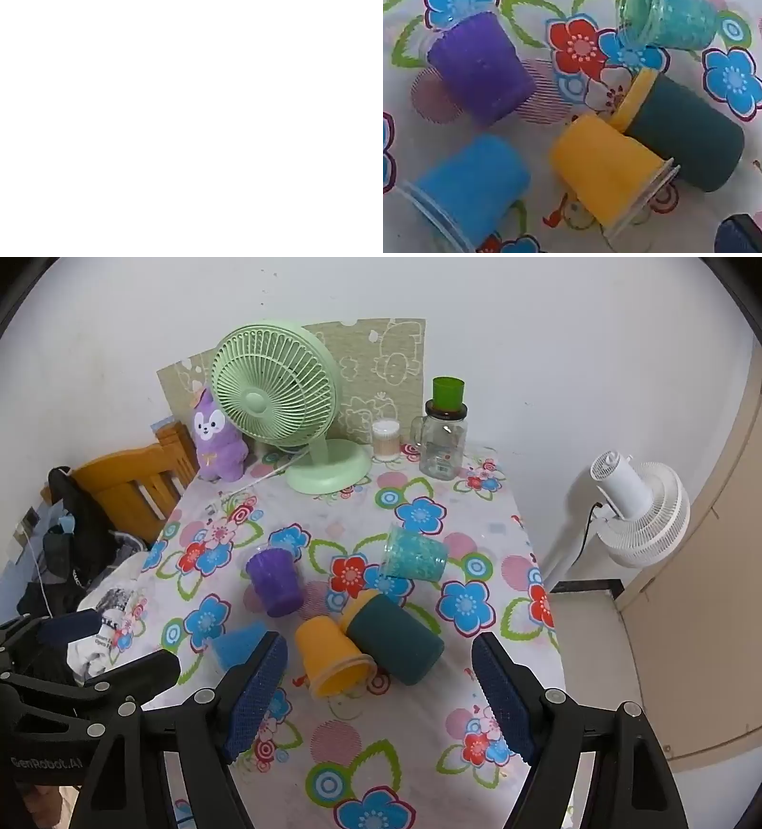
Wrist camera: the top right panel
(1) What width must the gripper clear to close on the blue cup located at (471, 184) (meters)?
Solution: It measures about 0.056 m.
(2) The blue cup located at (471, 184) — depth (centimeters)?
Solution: Depth: 28.0 cm.
